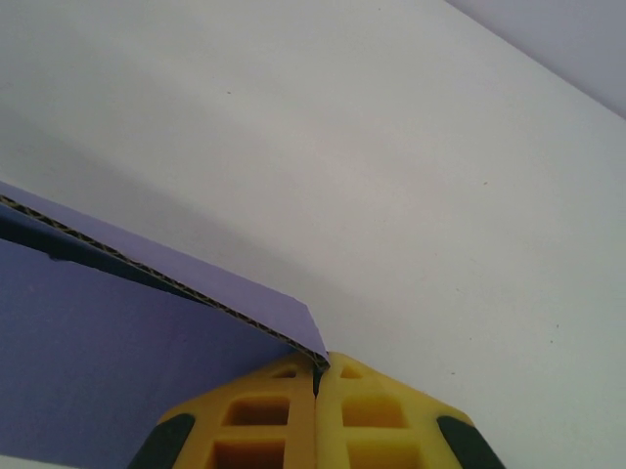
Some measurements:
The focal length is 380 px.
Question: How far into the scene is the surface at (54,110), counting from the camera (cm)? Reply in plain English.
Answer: From the viewpoint of this photo, the surface at (54,110) is 22.4 cm away.

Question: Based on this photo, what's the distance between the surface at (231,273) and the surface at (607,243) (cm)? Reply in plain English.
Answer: The estimated distance from the surface at (607,243) to the surface at (231,273) is 36.7 cm.

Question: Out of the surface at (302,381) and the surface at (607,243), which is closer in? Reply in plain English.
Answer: Between the surface at (302,381) and the surface at (607,243), the one closer to the camera is the surface at (302,381).

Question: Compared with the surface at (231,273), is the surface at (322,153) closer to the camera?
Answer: no

